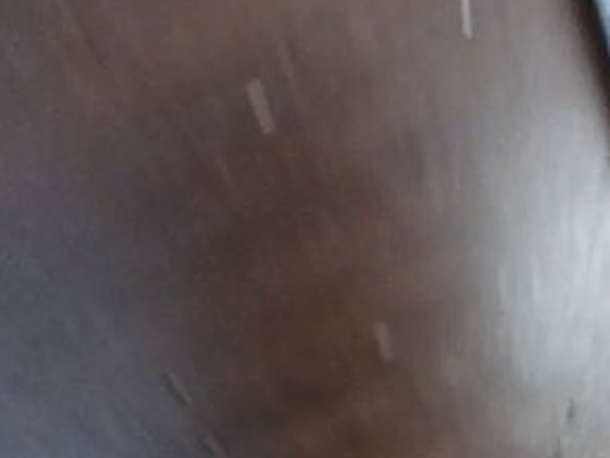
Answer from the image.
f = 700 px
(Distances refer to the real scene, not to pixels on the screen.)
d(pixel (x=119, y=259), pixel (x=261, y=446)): 0.033 metres
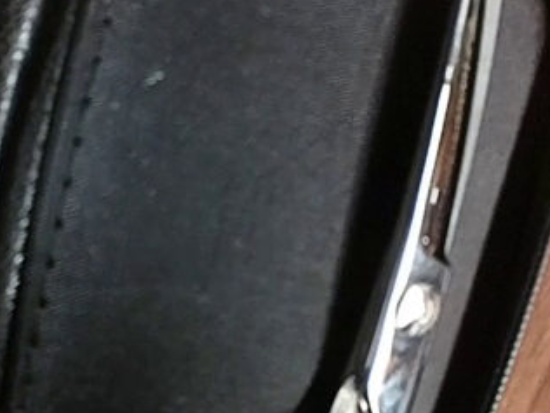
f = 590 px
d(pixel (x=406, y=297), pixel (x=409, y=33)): 0.041 metres
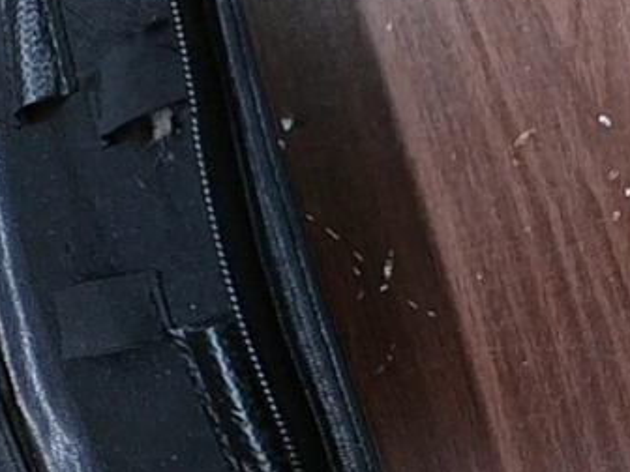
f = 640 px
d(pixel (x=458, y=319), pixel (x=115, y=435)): 0.102 metres
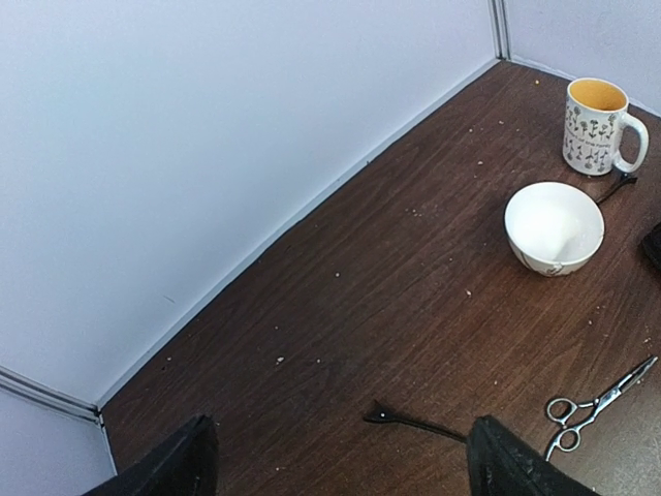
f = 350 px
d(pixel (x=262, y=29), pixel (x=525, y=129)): 0.442 metres
